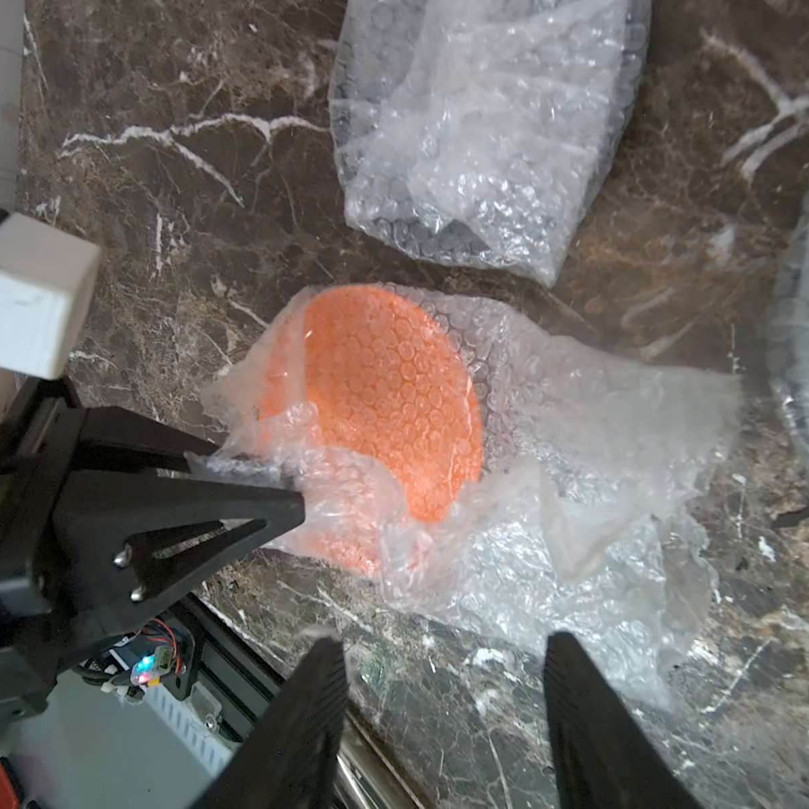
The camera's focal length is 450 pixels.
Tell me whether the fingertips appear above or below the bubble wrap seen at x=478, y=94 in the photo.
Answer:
below
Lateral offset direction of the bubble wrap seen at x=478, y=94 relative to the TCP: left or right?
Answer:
right
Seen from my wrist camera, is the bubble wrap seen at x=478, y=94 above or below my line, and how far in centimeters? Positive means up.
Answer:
11.1
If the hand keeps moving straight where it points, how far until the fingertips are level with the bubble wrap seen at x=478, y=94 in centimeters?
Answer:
16.2
